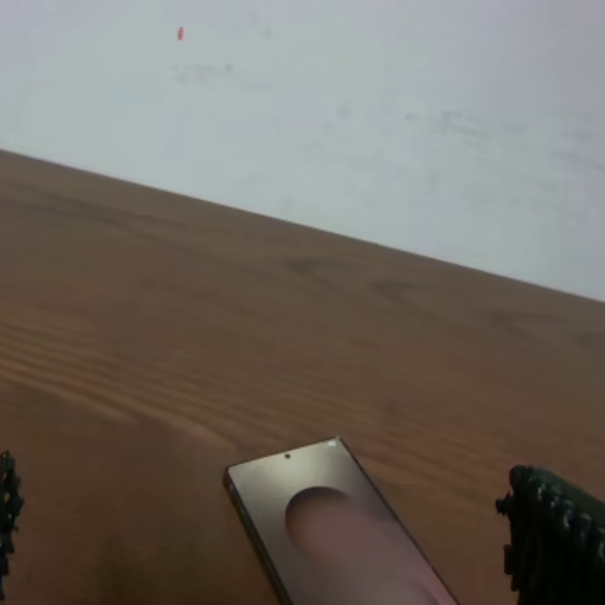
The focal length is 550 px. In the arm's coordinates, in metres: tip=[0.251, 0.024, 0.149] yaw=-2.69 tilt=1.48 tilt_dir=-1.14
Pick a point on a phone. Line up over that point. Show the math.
Phone: at (343, 557)
Going straight down, the gripper lands: below the picture
Error right in the picture ≈ 0.071 m
Error up in the picture ≈ 0.106 m
Picture right, in the arm's axes = (cos(yaw), sin(yaw)) = (cos(-2.69), sin(-2.69)) = (-0.900, -0.436)
Picture up, in the arm's axes = (-sin(yaw), cos(yaw)) = (0.436, -0.900)
Move = error right · picture right + error up · picture up = 0.071 · (-0.900, -0.436) + 0.106 · (0.436, -0.900) = (-0.018, -0.126) m
New position = tip + move = (0.251, 0.024) + (-0.018, -0.126) = (0.233, -0.102) m
Length of the move = √((-0.018)² + (-0.126)²) = 0.127 m
Lined up before the move (within 0.02 m)? 0.127 ≥ 0.02, so no
